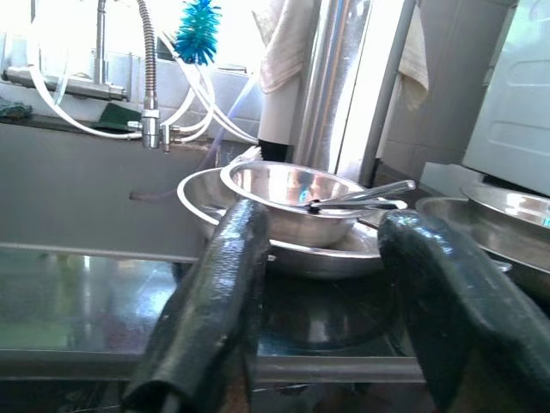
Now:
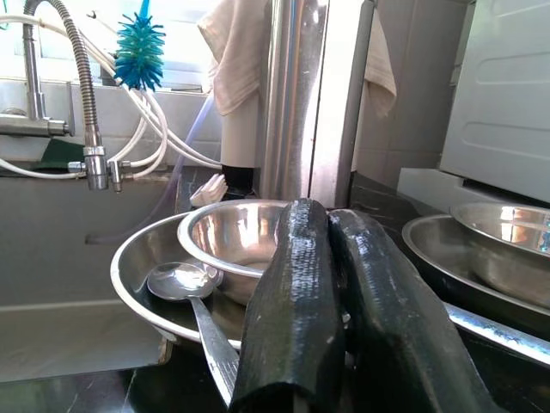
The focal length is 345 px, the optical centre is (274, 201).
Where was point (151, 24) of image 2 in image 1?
[211, 5]
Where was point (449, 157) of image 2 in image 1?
[472, 154]
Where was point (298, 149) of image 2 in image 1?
[331, 127]
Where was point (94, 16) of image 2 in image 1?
out of view
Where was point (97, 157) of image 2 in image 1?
[152, 119]
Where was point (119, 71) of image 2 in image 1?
[178, 45]
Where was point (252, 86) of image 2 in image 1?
[294, 69]
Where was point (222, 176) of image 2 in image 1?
[258, 148]
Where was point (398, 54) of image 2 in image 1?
[435, 53]
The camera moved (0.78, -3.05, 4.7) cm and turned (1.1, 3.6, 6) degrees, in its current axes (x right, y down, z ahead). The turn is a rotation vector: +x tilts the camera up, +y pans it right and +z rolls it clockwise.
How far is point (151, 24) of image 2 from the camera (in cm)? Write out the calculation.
Match in image 1: (211, 5)
Lens distortion: small
Corrected for the turn = (211, 5) rotated by (-1.1, -3.6, -6) degrees = (169, 20)
Parallax in x = 169 - 151 = 18 px
Pixels from centre = 169 - 274 = -105 px
Depth = (focal length * move right - pixels from centre * move ahead) / parallax = (345 * 0.78 - (-105) * 4.7) / 18 = (269.1 - (-493.5)) / 18 = 762.6 / 18 = 42.4 cm
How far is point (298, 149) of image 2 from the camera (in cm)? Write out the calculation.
Match in image 1: (331, 127)
Lens distortion: small
Corrected for the turn = (331, 127) rotated by (-1.1, -3.6, -6) degrees = (301, 130)
Parallax in y = 130 - 149 = -19 px
Pixels from centre = 130 - 201 = -71 px
Depth = (focal length * move down - pixels from centre * move ahead) / parallax = (345 * (-3.05) - (-71) * 4.7) / (-19) = (-1052.25 - (-333.7)) / (-19) = -718.55 / (-19) = 37.8 cm
